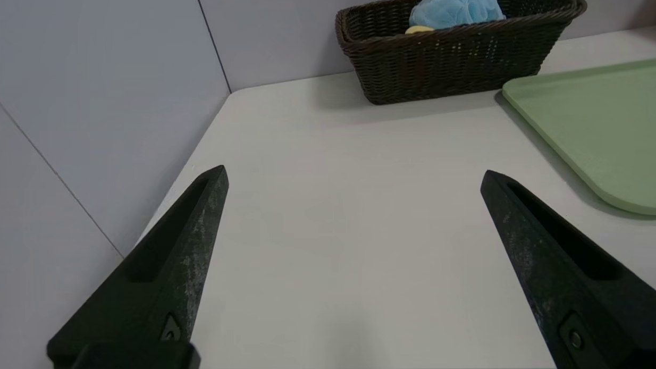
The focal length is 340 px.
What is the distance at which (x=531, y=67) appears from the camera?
1.464ft

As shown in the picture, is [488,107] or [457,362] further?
[488,107]

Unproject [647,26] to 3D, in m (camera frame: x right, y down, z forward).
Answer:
(0.519, -0.257, 0.558)

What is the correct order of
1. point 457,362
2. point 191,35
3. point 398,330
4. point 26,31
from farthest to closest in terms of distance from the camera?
point 191,35, point 26,31, point 398,330, point 457,362

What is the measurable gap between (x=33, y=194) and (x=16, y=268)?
5.6 centimetres

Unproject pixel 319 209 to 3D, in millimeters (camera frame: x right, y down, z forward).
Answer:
(-9, 24, 336)

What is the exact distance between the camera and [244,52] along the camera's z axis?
0.613 meters

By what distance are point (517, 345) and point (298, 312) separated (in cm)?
14.2

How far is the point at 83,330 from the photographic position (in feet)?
0.204

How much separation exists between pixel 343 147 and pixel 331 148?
0.015 meters

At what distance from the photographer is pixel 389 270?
0.861 ft

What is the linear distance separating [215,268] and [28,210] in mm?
145

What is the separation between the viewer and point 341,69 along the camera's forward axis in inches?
24.67

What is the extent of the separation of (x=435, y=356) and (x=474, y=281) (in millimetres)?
64

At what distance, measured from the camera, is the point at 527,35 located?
1.331 ft

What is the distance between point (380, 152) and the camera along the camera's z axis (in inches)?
15.60

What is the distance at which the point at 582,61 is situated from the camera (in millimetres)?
498

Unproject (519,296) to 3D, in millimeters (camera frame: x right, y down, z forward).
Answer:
(128, 75, 227)

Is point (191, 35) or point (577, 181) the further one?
point (191, 35)

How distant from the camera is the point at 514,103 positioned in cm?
41.5

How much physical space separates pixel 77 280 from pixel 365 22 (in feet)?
1.706

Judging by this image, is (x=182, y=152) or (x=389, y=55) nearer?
(x=389, y=55)

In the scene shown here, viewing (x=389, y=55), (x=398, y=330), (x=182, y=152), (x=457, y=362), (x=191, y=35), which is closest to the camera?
(x=457, y=362)
